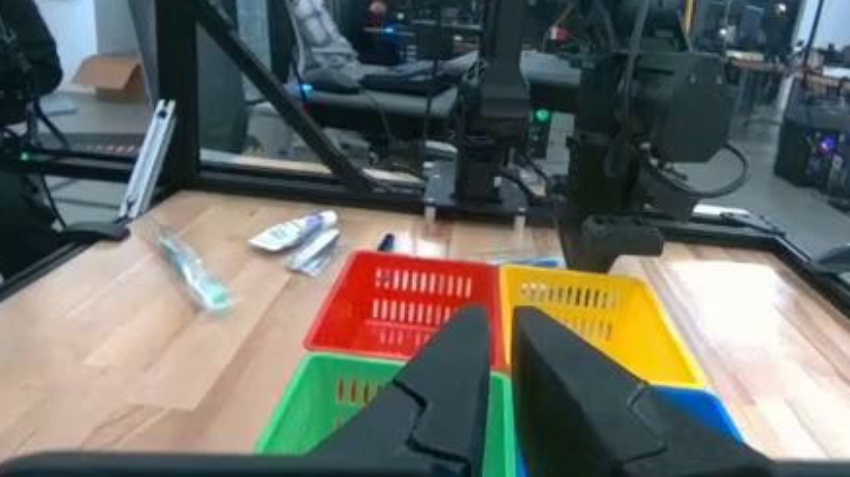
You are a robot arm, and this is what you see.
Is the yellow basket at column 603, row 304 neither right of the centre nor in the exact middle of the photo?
no
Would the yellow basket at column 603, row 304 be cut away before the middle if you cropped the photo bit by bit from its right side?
yes
